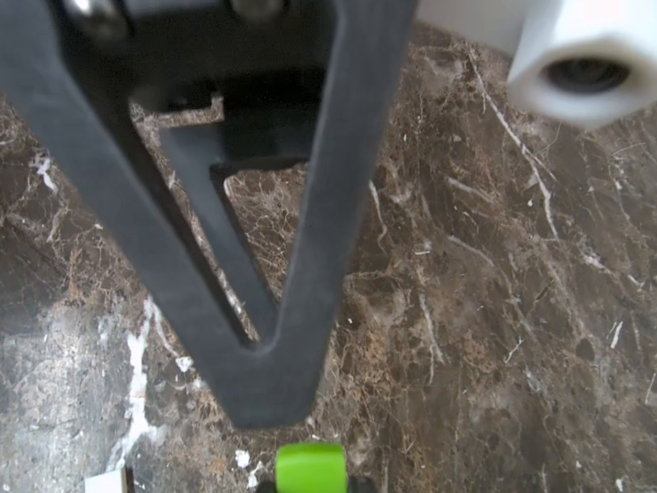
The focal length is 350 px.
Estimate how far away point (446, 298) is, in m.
0.262
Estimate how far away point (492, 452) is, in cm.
23.1
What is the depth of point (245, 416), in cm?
6.7
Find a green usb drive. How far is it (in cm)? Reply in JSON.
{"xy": [310, 483], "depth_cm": 9.1}
